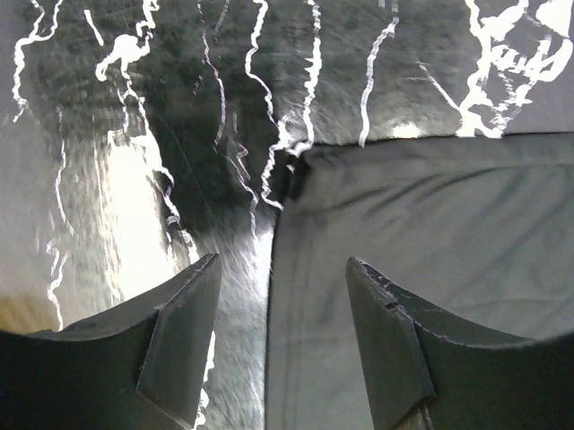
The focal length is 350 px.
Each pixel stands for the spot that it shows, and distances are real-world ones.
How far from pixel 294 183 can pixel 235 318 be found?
79mm

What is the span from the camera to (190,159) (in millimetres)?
150

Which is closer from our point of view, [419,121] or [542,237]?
[419,121]

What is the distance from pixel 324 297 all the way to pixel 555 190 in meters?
0.149

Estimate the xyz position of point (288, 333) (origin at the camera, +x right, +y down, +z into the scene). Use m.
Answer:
(0.000, 0.065, 0.197)

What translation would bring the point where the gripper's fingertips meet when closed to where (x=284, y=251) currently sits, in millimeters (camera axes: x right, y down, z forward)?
(0, -3, 27)

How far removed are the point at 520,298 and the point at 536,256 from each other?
1.23 inches

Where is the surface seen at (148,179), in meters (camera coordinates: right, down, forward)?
(-0.060, -0.017, 0.149)

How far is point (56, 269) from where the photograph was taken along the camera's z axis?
0.154m

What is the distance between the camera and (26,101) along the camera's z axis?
0.424 ft

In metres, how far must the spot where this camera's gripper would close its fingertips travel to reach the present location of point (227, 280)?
0.041

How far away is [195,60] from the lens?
13.7cm

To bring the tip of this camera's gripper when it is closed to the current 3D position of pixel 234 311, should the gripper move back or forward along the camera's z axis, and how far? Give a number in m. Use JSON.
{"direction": "forward", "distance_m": 0.034}

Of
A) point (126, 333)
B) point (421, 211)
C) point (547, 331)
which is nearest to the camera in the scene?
point (126, 333)

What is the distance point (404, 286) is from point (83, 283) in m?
0.168

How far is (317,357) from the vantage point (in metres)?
0.208

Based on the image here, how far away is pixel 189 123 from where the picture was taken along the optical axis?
5.70 inches

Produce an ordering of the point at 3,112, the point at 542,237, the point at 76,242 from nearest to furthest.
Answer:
the point at 3,112, the point at 76,242, the point at 542,237

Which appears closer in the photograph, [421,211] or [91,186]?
[91,186]

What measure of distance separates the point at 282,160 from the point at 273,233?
0.118 feet

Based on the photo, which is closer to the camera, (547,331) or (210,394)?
(210,394)

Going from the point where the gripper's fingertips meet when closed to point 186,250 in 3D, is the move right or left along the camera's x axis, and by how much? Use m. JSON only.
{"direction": "left", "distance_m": 0.046}

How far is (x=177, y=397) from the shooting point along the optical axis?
94mm

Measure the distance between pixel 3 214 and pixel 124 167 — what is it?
2.06 inches

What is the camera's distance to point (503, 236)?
0.206 metres

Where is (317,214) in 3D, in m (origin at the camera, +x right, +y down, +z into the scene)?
(0.015, -0.002, 0.173)

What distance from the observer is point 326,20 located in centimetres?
14.2
